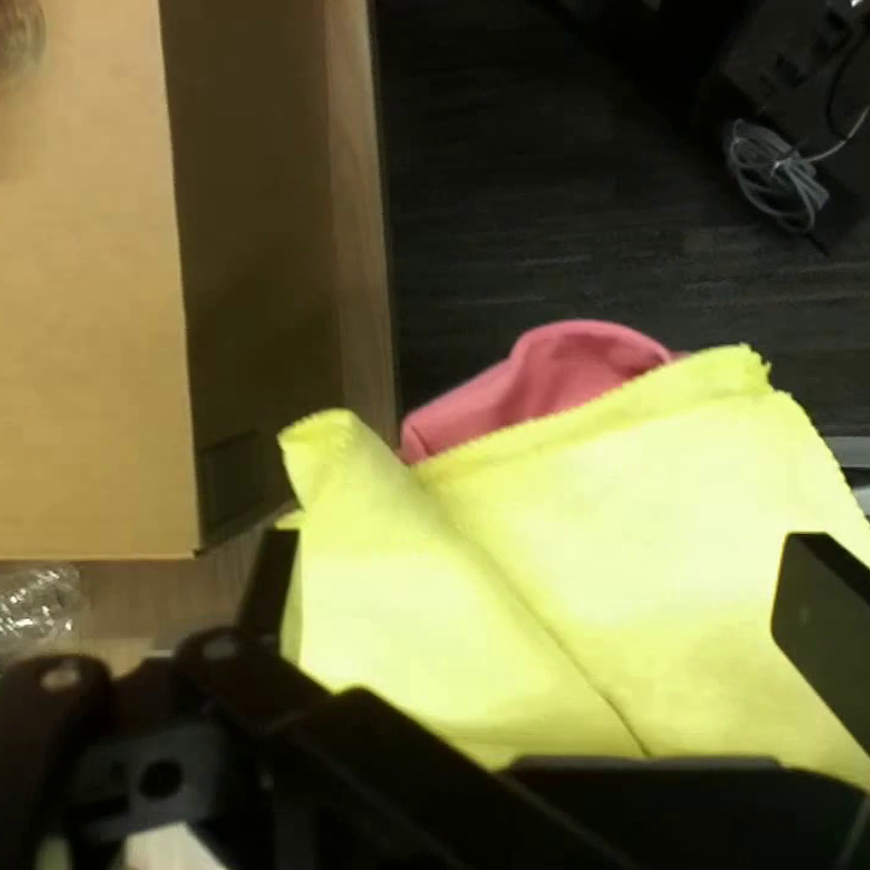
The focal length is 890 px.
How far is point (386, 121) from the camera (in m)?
1.32
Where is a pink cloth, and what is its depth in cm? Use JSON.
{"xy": [552, 381], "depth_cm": 26.6}
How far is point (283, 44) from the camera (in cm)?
52.3
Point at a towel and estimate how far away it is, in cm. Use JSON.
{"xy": [601, 533], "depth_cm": 22.7}
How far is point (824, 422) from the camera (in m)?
1.24
